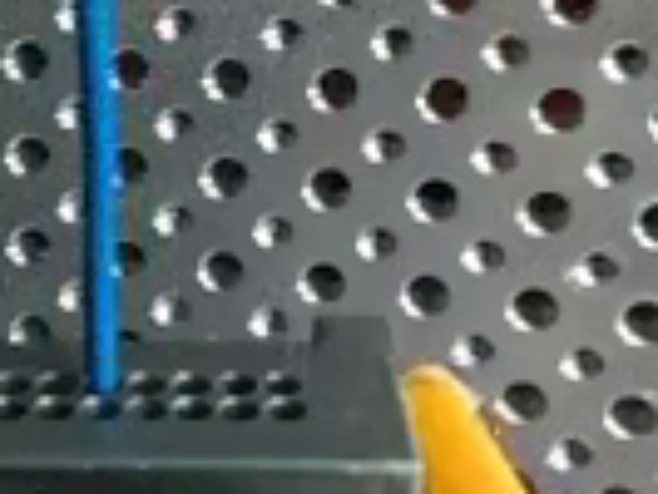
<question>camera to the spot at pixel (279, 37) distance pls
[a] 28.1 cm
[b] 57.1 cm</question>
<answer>a</answer>
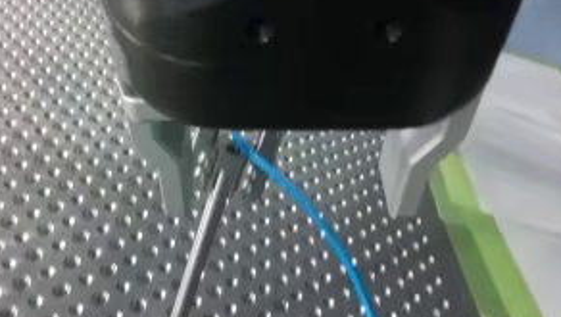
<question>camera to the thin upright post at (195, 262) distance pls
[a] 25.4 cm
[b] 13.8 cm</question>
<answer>a</answer>
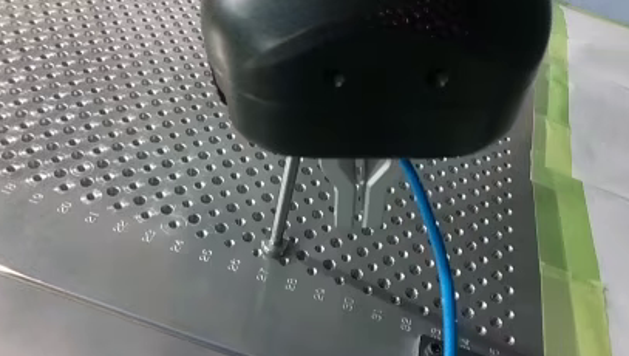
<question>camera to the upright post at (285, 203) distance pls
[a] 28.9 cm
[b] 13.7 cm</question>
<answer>a</answer>
